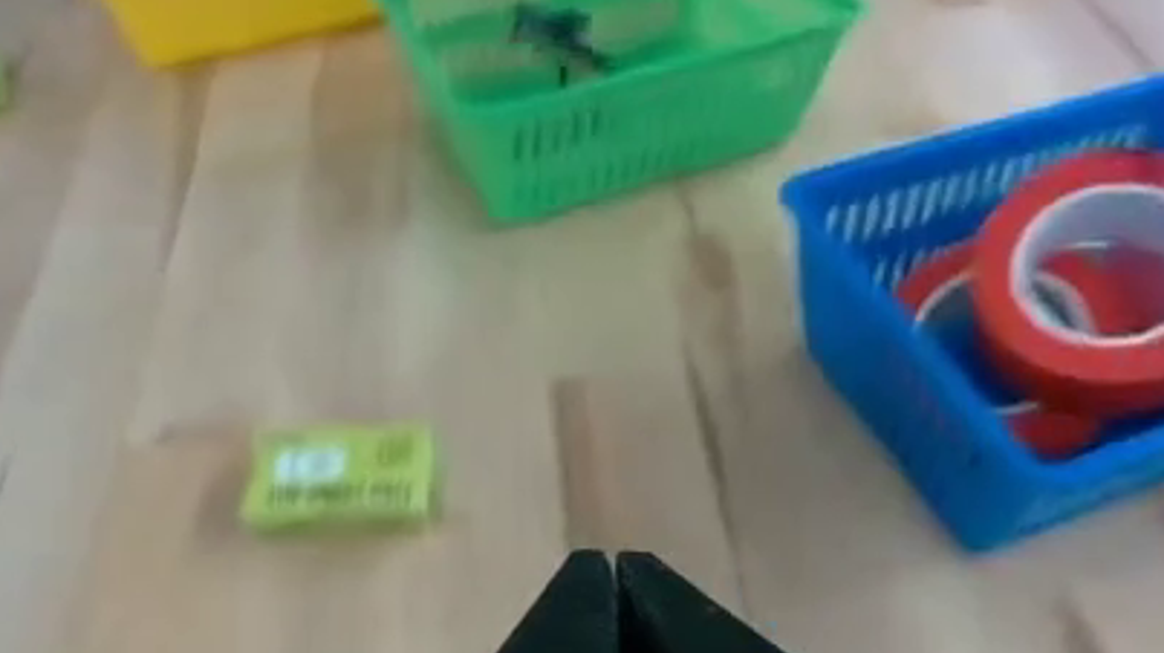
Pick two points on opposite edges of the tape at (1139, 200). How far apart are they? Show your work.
Physical span ≈ 6.4 cm
Edges: (1122, 151), (1122, 414)
Span in the image = 414 − 151 = 263 px
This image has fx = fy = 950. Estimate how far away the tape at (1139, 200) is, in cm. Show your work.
Depth = focal length × physical span ÷ span in the image = 950 × 6.4 ÷ 263 = 23.1 cm
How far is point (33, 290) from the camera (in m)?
0.33
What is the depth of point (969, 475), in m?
0.23
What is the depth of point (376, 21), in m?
0.44
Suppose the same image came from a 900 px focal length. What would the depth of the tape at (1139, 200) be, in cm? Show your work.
Depth = focal length × physical span ÷ span in the image = 900 × 6.4 ÷ 263 = 21.9 cm
